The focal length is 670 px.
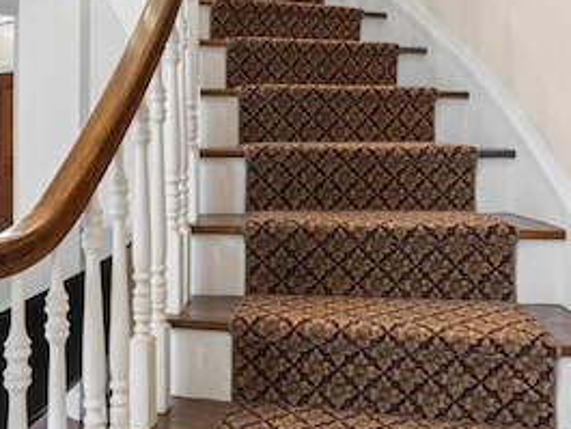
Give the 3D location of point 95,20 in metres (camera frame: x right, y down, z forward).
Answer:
(-0.96, -0.98, 3.21)

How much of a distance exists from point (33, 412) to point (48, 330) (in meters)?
0.99

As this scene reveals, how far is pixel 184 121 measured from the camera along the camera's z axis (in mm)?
1659

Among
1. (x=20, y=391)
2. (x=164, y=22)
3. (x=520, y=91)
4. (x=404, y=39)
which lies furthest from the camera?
(x=404, y=39)

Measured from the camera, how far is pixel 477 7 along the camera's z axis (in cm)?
239

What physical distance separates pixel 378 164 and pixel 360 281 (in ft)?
1.43

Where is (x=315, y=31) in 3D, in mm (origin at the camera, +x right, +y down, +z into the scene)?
(128, -807, 2876)

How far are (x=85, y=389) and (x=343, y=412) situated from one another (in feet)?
2.02

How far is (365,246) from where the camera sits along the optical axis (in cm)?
184

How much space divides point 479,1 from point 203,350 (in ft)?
5.21

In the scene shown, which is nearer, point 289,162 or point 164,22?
point 164,22

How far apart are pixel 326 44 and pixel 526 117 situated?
2.70ft

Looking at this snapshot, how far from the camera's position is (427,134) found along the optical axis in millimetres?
2490

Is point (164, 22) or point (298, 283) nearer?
point (164, 22)

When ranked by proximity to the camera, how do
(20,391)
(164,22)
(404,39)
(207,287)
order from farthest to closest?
(404,39) > (207,287) > (164,22) > (20,391)

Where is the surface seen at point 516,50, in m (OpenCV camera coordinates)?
(0.72, -0.53, 2.14)

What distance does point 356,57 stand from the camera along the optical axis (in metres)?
2.64

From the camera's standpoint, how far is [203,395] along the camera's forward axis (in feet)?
5.25

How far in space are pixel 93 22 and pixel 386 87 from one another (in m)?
1.59

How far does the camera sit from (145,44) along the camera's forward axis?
50.2 inches

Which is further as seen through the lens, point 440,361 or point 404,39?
point 404,39

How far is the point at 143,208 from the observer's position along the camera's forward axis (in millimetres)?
1372

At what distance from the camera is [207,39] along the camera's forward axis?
2495 millimetres
